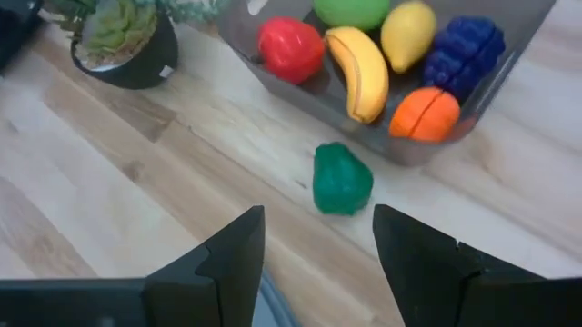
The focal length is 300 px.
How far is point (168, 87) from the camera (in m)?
0.324
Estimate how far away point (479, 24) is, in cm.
20.8
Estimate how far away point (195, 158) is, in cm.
29.1
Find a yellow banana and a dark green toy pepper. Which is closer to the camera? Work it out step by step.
Yellow banana: at (356, 54), depth ≈ 23.9 cm
Dark green toy pepper: at (342, 175), depth ≈ 20.7 cm
Compare the depths: 20.7 < 23.9
Answer: dark green toy pepper
